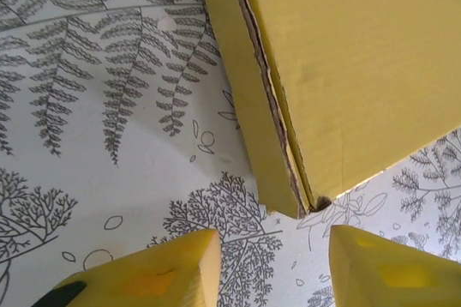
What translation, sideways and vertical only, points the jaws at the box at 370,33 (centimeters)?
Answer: 4.0 centimeters to the right, then 4.5 centimeters up.
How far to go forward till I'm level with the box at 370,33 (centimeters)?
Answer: Approximately 7.1 centimeters.
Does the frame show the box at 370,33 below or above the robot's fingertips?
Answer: Above.
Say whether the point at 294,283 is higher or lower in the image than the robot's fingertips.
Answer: Lower.
